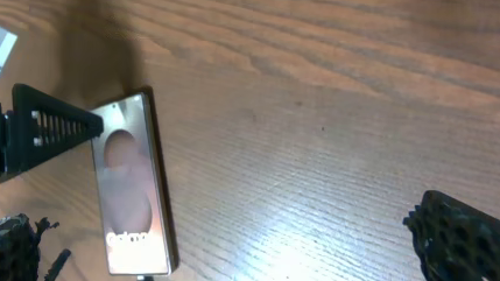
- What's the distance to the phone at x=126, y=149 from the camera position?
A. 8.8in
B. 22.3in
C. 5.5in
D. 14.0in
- D. 14.0in
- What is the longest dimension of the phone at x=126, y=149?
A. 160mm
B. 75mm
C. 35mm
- A. 160mm
